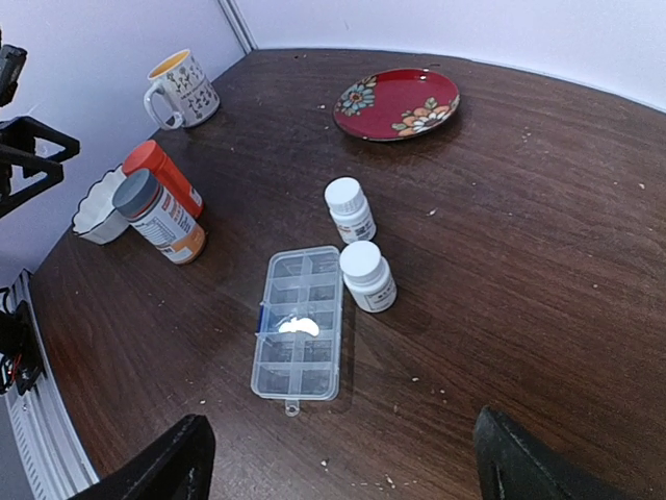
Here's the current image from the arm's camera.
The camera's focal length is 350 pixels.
| left/right shift for the red floral plate near x=393, y=104 | right: 0.067 meters |
| fingertips to the small white bottle near x=366, y=271 | 0.147 meters |
| the red floral plate near x=393, y=104 vertical misalignment, end effector frame | up: 0.085 meters |
| forward gap from the gripper tips along the gripper's pointing direction to the red floral plate near x=393, y=104 | 0.390 meters |
